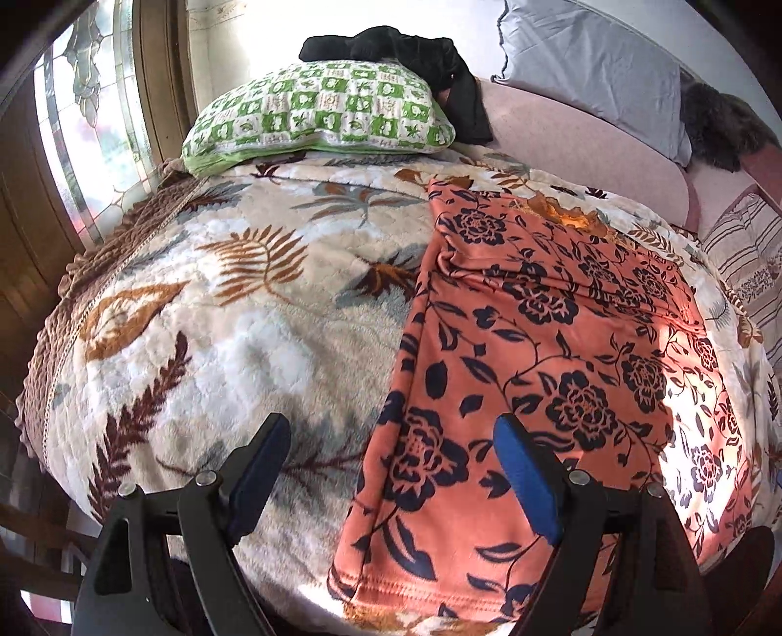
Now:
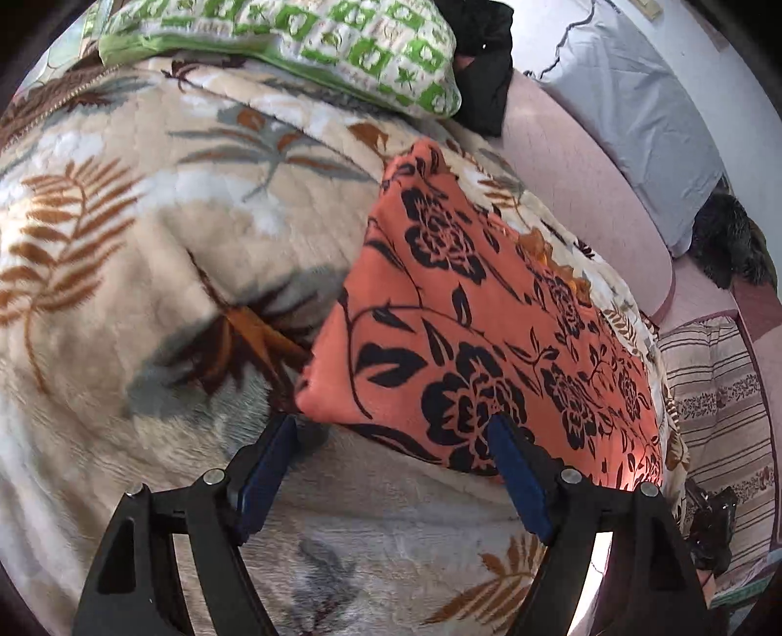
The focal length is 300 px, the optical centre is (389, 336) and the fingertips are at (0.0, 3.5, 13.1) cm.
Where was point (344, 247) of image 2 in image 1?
[419, 236]
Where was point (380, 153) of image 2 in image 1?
[419, 183]
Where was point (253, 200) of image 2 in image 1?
[363, 226]
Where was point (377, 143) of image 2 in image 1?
[415, 178]
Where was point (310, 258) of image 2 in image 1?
[404, 243]
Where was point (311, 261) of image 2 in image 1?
[405, 244]
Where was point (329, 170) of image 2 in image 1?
[395, 203]
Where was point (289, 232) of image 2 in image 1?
[389, 236]
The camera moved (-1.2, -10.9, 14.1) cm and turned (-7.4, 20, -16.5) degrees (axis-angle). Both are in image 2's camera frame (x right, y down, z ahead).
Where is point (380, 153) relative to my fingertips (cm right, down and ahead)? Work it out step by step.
Same point in image 1: (419, 183)
Lens distortion: too large to triangulate
Depth by eye ≈ 24.3 cm
Right of the camera ≈ -0.9 cm
Down from the camera ≈ -17.1 cm
From the fingertips = (right, down, depth) - fingertips = (-0.9, -17.1, 24.3) - (0.0, 3.5, 13.1) = (-0.9, -20.6, 11.2) cm
Would the fingertips close on that exact spot? no
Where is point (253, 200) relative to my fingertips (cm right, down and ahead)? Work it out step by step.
Same point in image 1: (363, 226)
Lens distortion: too large to triangulate
Depth by eye ≈ 16.1 cm
Right of the camera ≈ -8.5 cm
Down from the camera ≈ -8.5 cm
From the fingertips = (right, down, depth) - fingertips = (-8.5, -8.5, 16.1) - (0.0, 3.5, 13.1) = (-8.5, -12.0, 3.0) cm
Would the fingertips close on that exact spot? no
